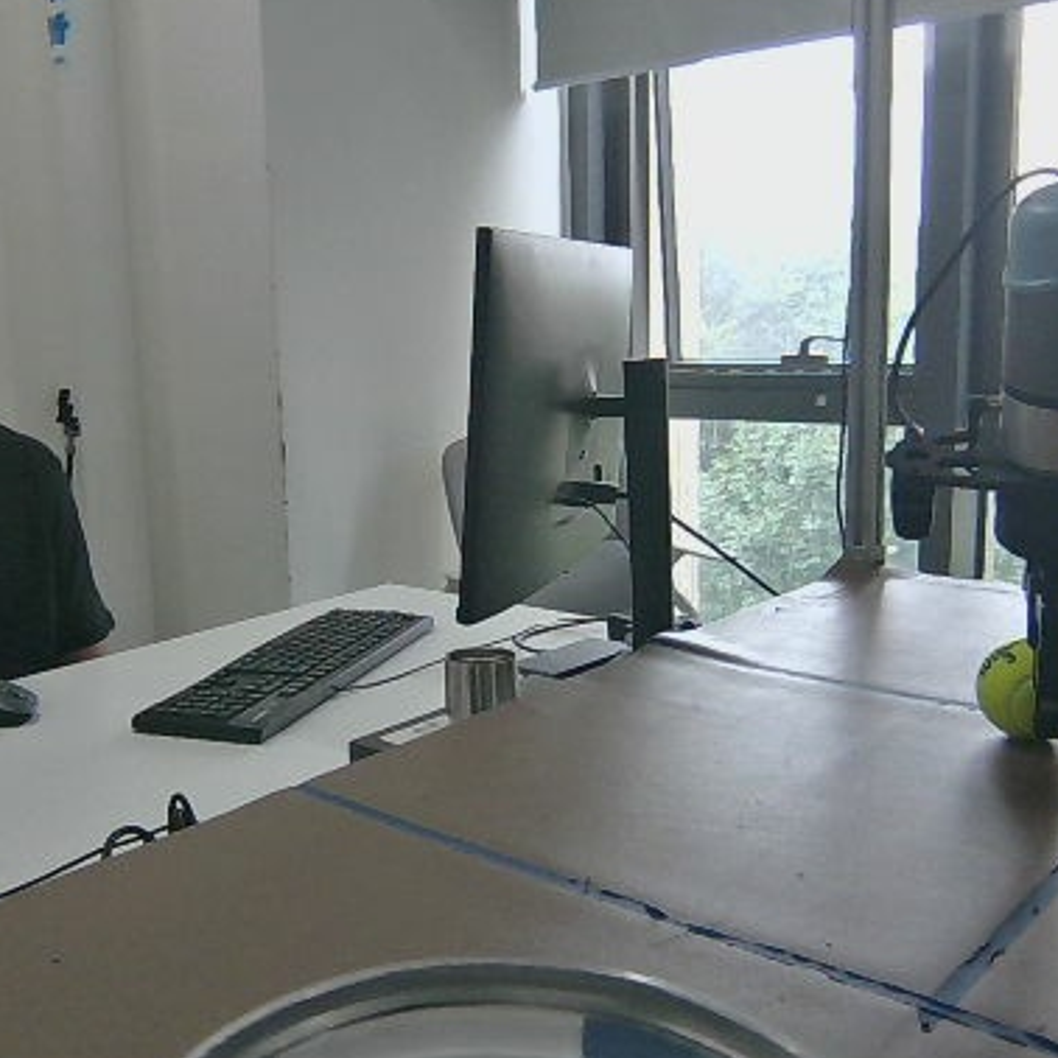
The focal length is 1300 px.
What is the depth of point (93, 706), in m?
1.338
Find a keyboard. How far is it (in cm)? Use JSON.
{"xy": [284, 678], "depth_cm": 134.7}
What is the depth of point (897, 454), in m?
0.757
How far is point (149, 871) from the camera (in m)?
0.695
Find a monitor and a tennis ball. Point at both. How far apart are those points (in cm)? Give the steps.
Monitor: pixel (549, 295), depth: about 115.2 cm
Tennis ball: pixel (1003, 678), depth: about 83.1 cm
Gap across the image: about 40.1 cm
Depth gap = 115.2 - 83.1 = 32.1 cm
Total distance = sqrt(gap across the image^2 + depth gap^2) = sqrt(40.1^2 + 32.1^2) = 51.4 cm
